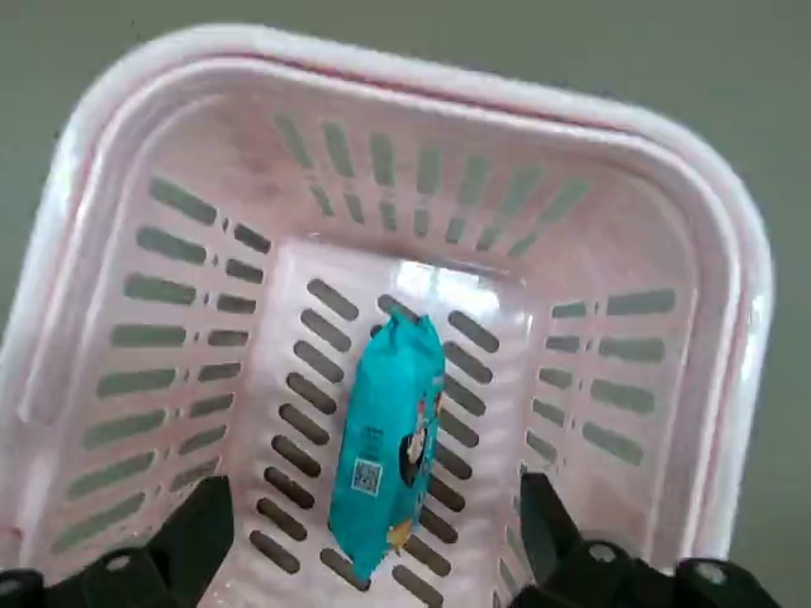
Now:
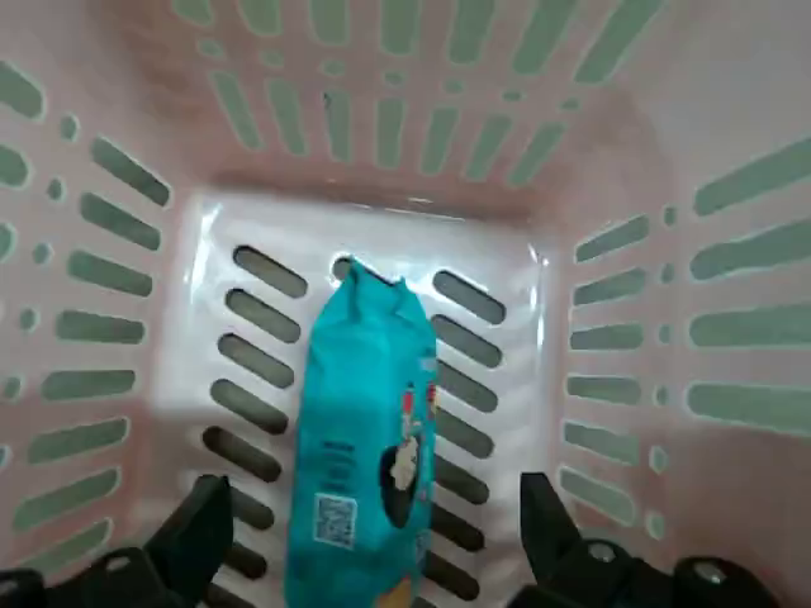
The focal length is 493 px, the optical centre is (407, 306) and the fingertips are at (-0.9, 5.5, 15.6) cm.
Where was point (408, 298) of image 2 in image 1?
[429, 331]
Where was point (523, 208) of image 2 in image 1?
[517, 273]
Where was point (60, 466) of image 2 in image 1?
[199, 421]
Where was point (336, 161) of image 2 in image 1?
[385, 231]
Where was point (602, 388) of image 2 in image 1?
[548, 411]
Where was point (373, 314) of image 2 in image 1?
[405, 349]
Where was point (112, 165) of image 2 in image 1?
[243, 237]
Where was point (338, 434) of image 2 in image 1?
[373, 423]
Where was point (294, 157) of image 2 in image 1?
[357, 226]
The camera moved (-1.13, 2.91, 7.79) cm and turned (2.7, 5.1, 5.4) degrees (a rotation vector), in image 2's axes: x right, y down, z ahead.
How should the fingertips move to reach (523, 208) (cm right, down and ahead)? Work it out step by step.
Match in image 1: (517, 273)
Lens distortion: small
With the camera's turn undone = (517, 273) rotated by (-2.7, -5.1, -5.4) degrees = (469, 289)
Disparity in y = 289 - 208 = 81 px
Pixels from centre = 289 - 306 = -17 px
Depth = (focal length × move down - pixels from centre × move ahead) / disparity = (493 × 2.91 - (-17) × 7.79) / 81 = (1434.63 - (-132.43)) / 81 = 1567.06 / 81 = 19.3 cm
Right of the camera = (x - centre x) × depth / focal length = (523 - 407) × 19.3 / 493 = 4.5 cm
Down from the camera = (y - centre y) × depth / focal length = (208 - 306) × 19.3 / 493 = -3.8 cm
Offset = (right, down, depth) - fingertips = (4.5, -3.8, 19.3) - (-0.9, 5.5, 15.6) = (5.4, -9.3, 3.7) cm
Is that point where the fingertips would close? no
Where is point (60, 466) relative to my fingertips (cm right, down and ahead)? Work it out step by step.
Match in image 1: (199, 421)
Lens distortion: small
With the camera's turn undone = (199, 421) rotated by (-2.7, -5.1, -5.4) degrees = (156, 474)
Disparity in x = 156 - 60 = 96 px
Pixels from centre = 156 - 407 = -251 px
Depth = (focal length × move right - pixels from centre × move ahead) / disparity = (493 × (-1.13) - (-251) × 7.79) / 96 = (-557.09 - (-1955.29)) / 96 = 1398.2 / 96 = 14.6 cm
Right of the camera = (x - centre x) × depth / focal length = (60 - 407) × 14.6 / 493 = -10.3 cm
Down from the camera = (y - centre y) × depth / focal length = (466 - 306) × 14.6 / 493 = 4.7 cm
Offset = (right, down, depth) - fingertips = (-10.3, 4.7, 14.6) - (-0.9, 5.5, 15.6) = (-9.4, -0.8, -1.0) cm
Is that point where the fingertips would close? no
